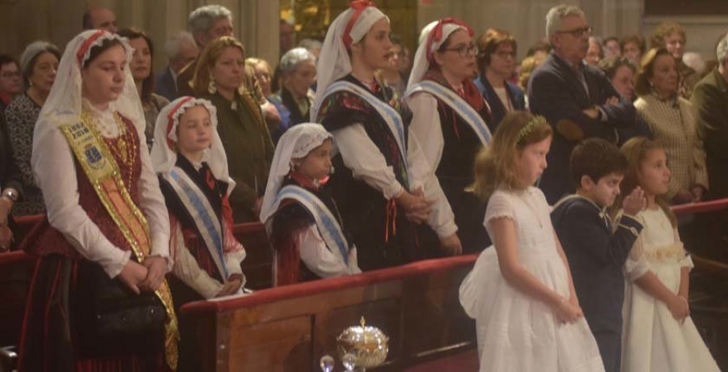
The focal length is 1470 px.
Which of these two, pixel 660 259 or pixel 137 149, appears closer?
pixel 137 149

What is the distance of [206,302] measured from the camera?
554 cm

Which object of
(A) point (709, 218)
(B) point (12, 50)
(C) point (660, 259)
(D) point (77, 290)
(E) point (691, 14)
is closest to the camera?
(D) point (77, 290)

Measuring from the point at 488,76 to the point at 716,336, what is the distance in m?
1.94

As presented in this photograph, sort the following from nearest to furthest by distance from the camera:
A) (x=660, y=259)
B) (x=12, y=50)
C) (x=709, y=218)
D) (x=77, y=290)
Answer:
(x=77, y=290)
(x=660, y=259)
(x=709, y=218)
(x=12, y=50)

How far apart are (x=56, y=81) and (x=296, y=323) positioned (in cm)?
135

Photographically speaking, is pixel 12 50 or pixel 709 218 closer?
pixel 709 218

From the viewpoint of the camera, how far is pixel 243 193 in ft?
24.6

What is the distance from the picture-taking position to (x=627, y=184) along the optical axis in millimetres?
6719

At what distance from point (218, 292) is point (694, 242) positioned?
135 inches

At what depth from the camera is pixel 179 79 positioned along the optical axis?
7977 mm

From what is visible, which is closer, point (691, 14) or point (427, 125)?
point (427, 125)

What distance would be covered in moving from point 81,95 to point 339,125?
1.54 m

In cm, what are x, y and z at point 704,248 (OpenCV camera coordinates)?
(197, 36, 852)

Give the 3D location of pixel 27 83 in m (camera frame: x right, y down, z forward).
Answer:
(-1.77, -0.54, 7.76)

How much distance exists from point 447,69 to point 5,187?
2237 millimetres

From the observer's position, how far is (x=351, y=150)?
6.73m

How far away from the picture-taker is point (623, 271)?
658 cm

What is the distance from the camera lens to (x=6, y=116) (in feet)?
24.0

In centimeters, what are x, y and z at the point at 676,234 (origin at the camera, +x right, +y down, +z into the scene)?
(147, 23, 690)

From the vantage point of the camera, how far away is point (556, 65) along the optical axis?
26.6 ft

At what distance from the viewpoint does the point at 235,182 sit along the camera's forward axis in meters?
7.48

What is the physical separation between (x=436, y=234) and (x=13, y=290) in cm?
201
